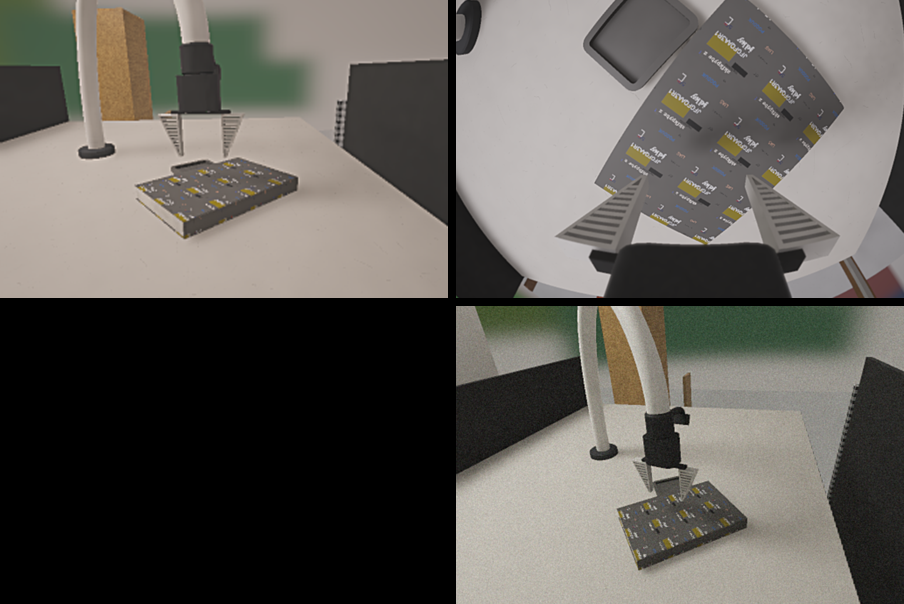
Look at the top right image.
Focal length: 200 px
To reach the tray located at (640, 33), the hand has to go left.
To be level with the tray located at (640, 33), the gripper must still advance 6.3 cm.
